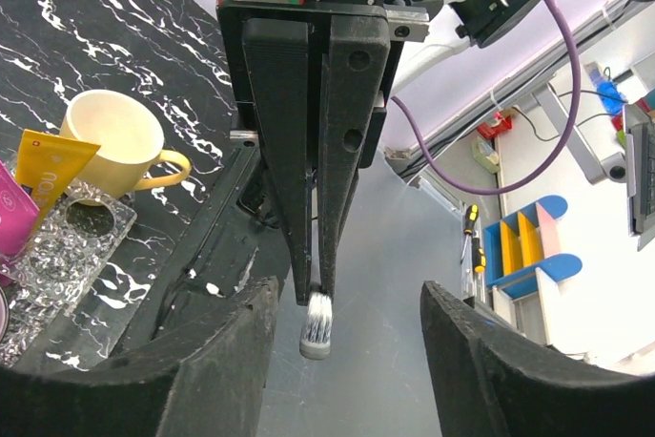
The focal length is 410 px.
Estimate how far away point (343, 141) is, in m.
0.170
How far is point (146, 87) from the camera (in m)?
0.549
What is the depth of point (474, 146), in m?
3.563
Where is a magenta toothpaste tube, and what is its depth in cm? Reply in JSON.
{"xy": [10, 209], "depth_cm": 26.6}
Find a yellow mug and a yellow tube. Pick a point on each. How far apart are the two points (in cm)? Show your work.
Yellow mug: at (109, 121), depth ≈ 37.9 cm
Yellow tube: at (55, 156), depth ≈ 29.7 cm
Difference in the image plane ≈ 4.9 cm
Depth difference = 37.9 - 29.7 = 8.2 cm
Total distance = sqrt(difference in the image plane^2 + depth difference^2) = sqrt(4.9^2 + 8.2^2) = 9.6 cm
